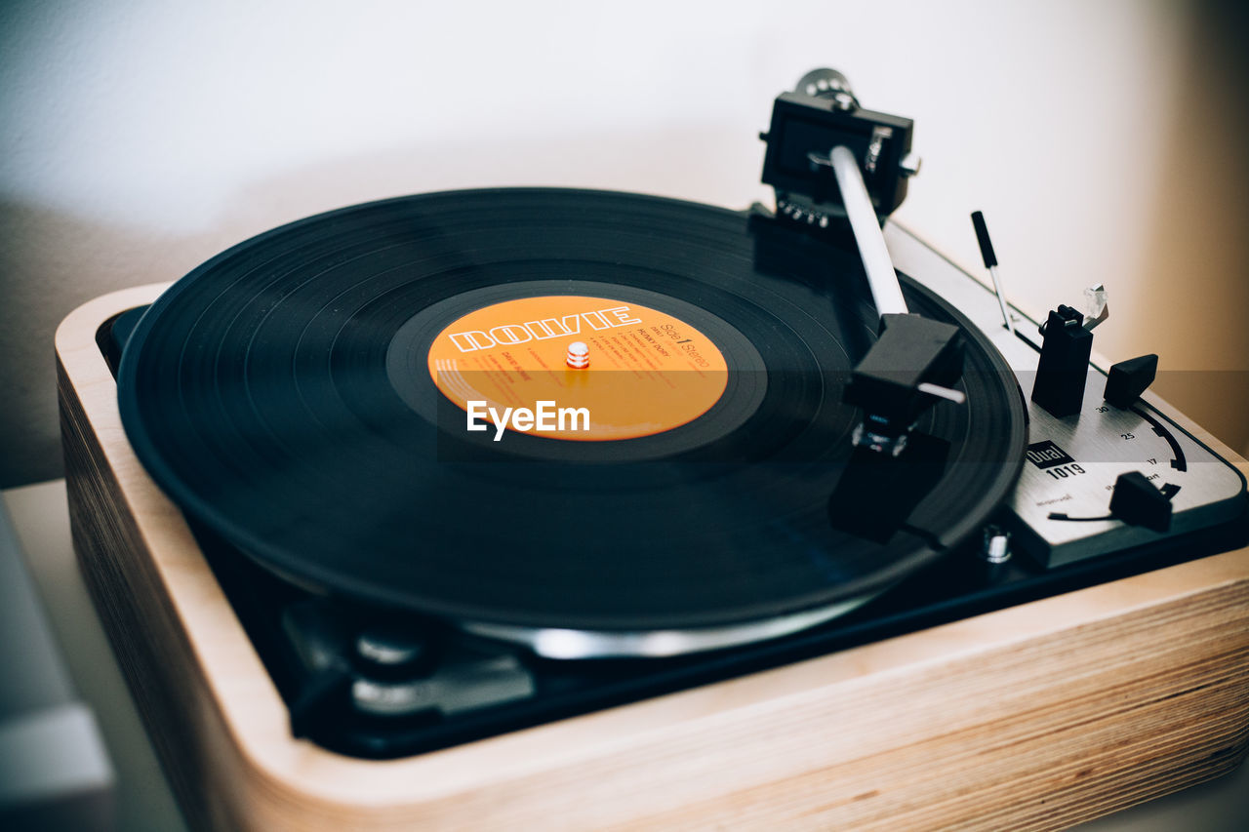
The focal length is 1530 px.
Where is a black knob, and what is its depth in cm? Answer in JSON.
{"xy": [1063, 363], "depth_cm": 49.3}
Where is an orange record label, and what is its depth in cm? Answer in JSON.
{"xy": [581, 365], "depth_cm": 50.9}
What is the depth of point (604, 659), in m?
0.408
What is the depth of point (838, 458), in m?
0.452
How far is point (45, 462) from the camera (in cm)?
66.3
